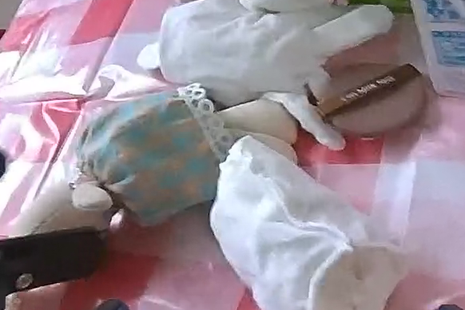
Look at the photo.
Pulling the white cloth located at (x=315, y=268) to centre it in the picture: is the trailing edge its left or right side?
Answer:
Right
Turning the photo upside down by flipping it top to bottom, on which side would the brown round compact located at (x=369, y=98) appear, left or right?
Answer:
Right
